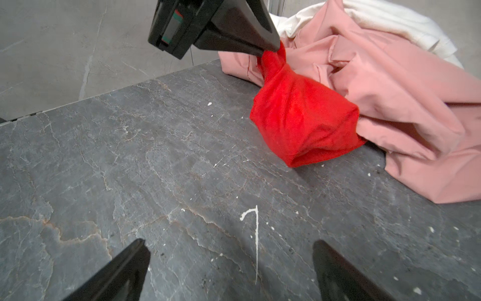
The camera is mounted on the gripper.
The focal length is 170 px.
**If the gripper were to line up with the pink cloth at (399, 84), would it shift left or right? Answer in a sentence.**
In the photo, the pink cloth at (399, 84) is found to the right of the gripper.

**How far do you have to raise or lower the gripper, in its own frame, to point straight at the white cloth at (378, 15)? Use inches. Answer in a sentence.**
For the arm to point straight at the white cloth at (378, 15), its up/down shift in the end effector's frame is 5.4 inches up.

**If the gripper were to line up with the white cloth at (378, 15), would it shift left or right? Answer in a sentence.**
In the photo, the white cloth at (378, 15) is found to the right of the gripper.

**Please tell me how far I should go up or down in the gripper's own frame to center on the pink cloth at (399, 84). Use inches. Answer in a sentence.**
In the gripper's frame, the vertical correction needed to align with the pink cloth at (399, 84) is 2.6 inches up.

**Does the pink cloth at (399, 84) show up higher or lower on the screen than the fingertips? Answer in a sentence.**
In the frame, the pink cloth at (399, 84) appears higher than the fingertips.

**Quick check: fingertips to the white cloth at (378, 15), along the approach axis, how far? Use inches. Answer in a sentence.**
The approach-axis offset between the TCP and the white cloth at (378, 15) is 8.6 inches.

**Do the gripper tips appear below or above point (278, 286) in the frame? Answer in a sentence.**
The gripper tips appear above point (278, 286) in the frame.

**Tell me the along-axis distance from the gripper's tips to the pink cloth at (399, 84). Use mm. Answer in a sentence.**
The along-axis distance from the fingertips to the pink cloth at (399, 84) works out to 130 millimeters.

